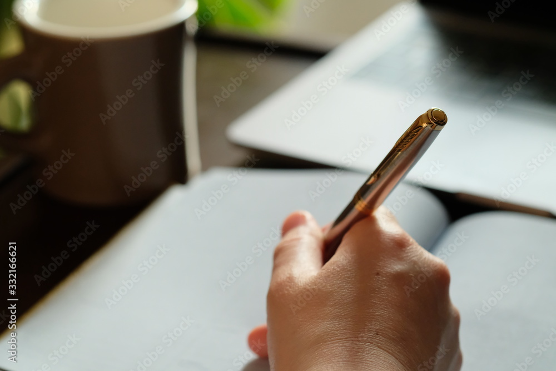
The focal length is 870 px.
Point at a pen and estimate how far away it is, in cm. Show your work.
Location: (386, 176)
Opposite edges: (324, 261), (441, 110)
Span in pixels = √((441 - 324)² + (261 - 110)²) = 191 px
True span ≈ 8.3 cm
Distance from the camera = focal length × true span / span in pixels = 870 × 8.3 / 191 = 37.8 cm
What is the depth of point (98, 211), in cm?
52.9
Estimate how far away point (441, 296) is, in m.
0.38
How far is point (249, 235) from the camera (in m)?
0.50
